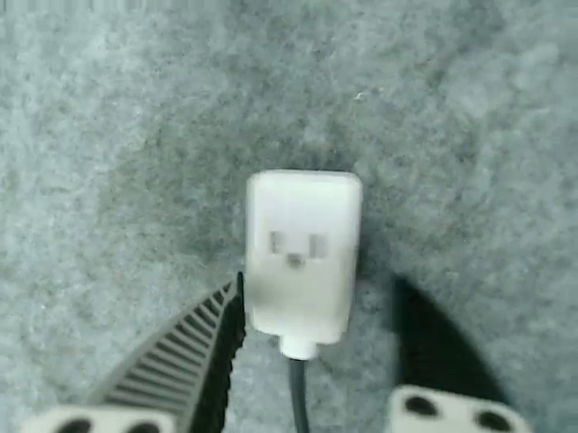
Query: From the viewpoint of this shot, is the surface at (x=278, y=206) under 200 millimeters away? Answer in JSON.
Result: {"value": true}
Query: Is the surface at (x=43, y=27) less than 70 millimeters out from the lens? Answer in JSON.
Result: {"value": false}
Query: The surface at (x=196, y=398) to the surface at (x=159, y=100), how far, in mm? Answer in JSON.
Result: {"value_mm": 100}
Query: How far off is the surface at (x=32, y=342) from whoever took this picture, in mm? Answer in JSON.
Result: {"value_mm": 168}
Query: Which is farther out, the surface at (x=196, y=398) or the surface at (x=330, y=255)? Answer in JSON.
Result: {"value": "surface at (x=330, y=255)"}
Query: From where this photo was taken, how far away is the surface at (x=152, y=150), in mm? Answer in JSON.
Result: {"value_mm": 143}
Query: Where along the depth axis is the surface at (x=159, y=100), counting from the camera, in mm? Answer in JSON.
Result: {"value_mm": 140}
